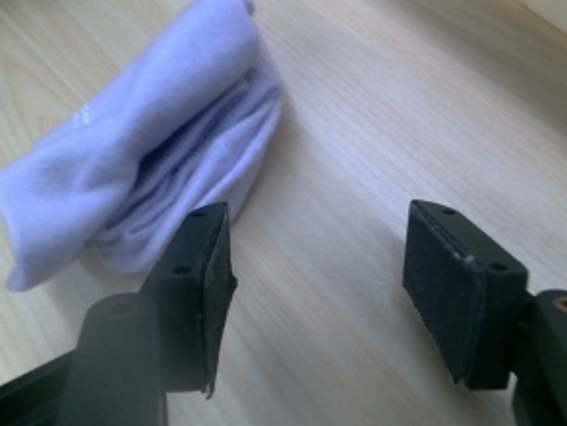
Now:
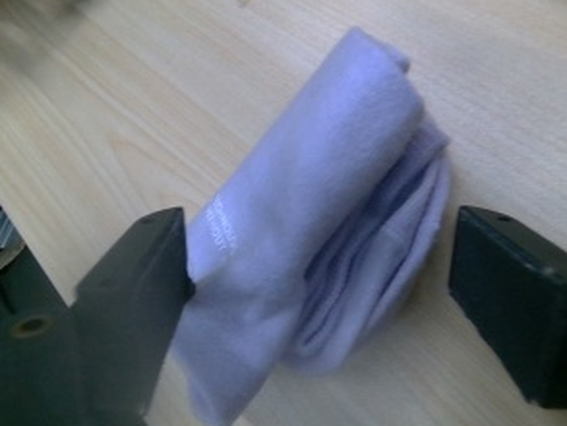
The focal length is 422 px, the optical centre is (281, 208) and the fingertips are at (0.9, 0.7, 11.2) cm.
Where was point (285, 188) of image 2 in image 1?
[133, 79]
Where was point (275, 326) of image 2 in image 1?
[100, 196]
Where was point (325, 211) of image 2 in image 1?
[161, 98]
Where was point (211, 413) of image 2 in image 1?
[18, 266]
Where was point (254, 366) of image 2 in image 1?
[70, 226]
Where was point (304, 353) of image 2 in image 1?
[129, 241]
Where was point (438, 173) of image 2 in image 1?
[270, 109]
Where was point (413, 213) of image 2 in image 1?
[242, 132]
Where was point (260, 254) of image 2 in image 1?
[100, 124]
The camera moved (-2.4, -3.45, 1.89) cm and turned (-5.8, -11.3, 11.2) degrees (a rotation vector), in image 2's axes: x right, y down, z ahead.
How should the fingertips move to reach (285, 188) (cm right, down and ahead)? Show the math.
Match in image 1: (133, 79)
Lens distortion: small
Without the rotation = (133, 79) rotated by (5.8, 11.3, -11.2) degrees = (192, 62)
Parallax in y = 62 - 188 = -126 px
Pixels from centre = 62 - 208 = -146 px
Depth = (focal length * move down - pixels from centre * move ahead) / parallax = (422 * (-3.45) - (-146) * 1.89) / (-126) = (-1455.9 - (-275.94)) / (-126) = -1179.96 / (-126) = 9.4 cm
Right of the camera = (x - centre x) * depth / focal length = (285 - 281) * 9.4 / 422 = 0.1 cm
Down from the camera = (y - centre y) * depth / focal length = (188 - 208) * 9.4 / 422 = -0.4 cm
Offset = (right, down, depth) - fingertips = (0.1, -0.4, 9.4) - (0.9, 0.7, 11.2) = (-0.8, -1.1, -1.8) cm
Between the fingers? maybe
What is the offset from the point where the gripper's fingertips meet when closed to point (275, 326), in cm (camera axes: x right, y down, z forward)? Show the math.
Match in image 1: (100, 196)
Lens distortion: small
Without the rotation = (100, 196) rotated by (5.8, 11.3, -11.2) degrees = (188, 181)
Parallax in y = 181 - 326 = -145 px
Pixels from centre = 181 - 208 = -27 px
Depth = (focal length * move down - pixels from centre * move ahead) / parallax = (422 * (-3.45) - (-27) * 1.89) / (-145) = (-1455.9 - (-51.03)) / (-145) = -1404.87 / (-145) = 9.7 cm
Right of the camera = (x - centre x) * depth / focal length = (275 - 281) * 9.7 / 422 = -0.1 cm
Down from the camera = (y - centre y) * depth / focal length = (326 - 208) * 9.7 / 422 = 2.7 cm
Offset = (right, down, depth) - fingertips = (-0.1, 2.7, 9.7) - (0.9, 0.7, 11.2) = (-1.0, 2.0, -1.5) cm
Between the fingers? maybe
